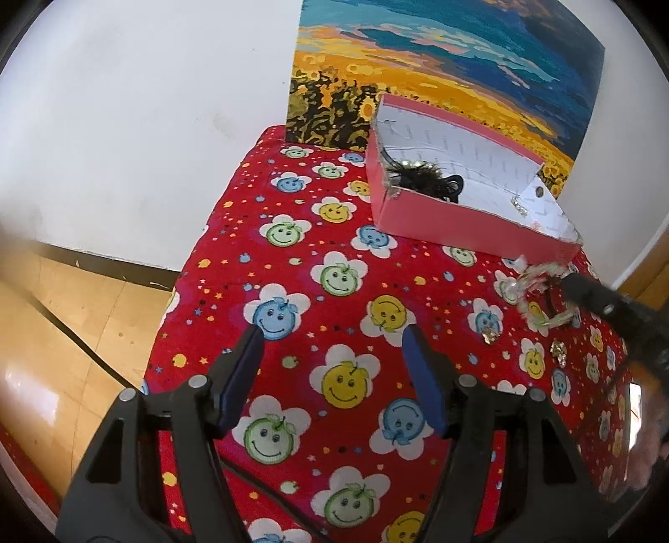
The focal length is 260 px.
camera depth of the pink box near x=460, y=228 (inches): 7.9
larger camera distance the point at x=515, y=239 or the point at x=164, y=206: point at x=164, y=206
the point at x=343, y=424 camera distance (inches): 4.7
closest to lens, the point at x=422, y=381 or the point at x=208, y=129: point at x=422, y=381
range to the point at x=302, y=249 (inches): 7.5
the point at x=382, y=483 depth value (inches): 3.9
